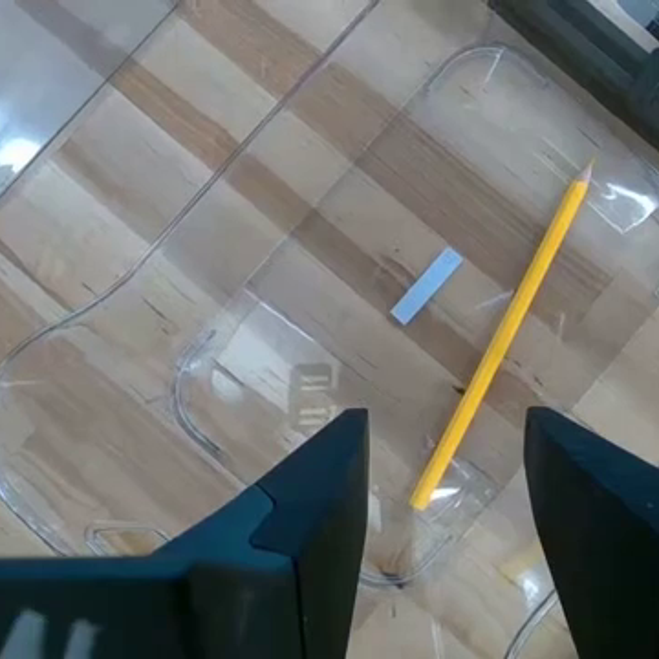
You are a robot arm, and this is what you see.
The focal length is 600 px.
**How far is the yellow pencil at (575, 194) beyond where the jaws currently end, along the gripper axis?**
Around 18.3 cm

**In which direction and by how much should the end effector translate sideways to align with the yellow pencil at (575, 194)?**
7.1 cm right

